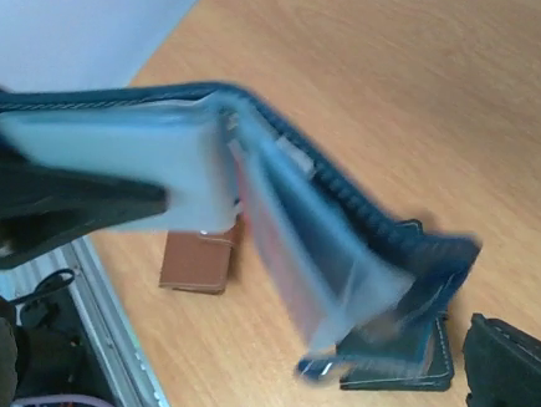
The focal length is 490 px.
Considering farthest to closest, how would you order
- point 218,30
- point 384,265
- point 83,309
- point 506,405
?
point 218,30, point 83,309, point 384,265, point 506,405

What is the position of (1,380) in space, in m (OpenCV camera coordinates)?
(-0.050, 0.033, 0.089)

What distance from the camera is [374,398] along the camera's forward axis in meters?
0.344

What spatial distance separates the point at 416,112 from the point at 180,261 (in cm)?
23.8

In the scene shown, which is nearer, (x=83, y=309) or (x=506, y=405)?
(x=506, y=405)

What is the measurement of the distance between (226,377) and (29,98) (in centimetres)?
32.1

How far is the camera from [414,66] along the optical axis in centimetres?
40.4

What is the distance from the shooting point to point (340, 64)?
44.2cm

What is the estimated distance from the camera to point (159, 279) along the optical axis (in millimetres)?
471

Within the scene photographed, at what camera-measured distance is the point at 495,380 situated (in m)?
0.088

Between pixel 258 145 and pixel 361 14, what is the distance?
1.213ft

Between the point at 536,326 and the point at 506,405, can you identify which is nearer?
the point at 506,405

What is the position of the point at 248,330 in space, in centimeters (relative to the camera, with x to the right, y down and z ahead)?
(-1.9, 10.3, 40.8)

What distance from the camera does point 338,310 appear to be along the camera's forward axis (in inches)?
4.91

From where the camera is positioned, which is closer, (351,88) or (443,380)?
(443,380)

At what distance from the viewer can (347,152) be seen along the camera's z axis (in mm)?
411

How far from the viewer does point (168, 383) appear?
16.98 inches

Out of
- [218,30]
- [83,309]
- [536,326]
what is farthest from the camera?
[218,30]

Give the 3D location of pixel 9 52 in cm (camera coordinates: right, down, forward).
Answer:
(-31.3, -18.0, 55.3)

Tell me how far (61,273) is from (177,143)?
0.447 metres

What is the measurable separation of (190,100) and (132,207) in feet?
0.173

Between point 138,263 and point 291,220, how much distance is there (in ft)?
1.296

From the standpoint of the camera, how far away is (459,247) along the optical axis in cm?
11.8
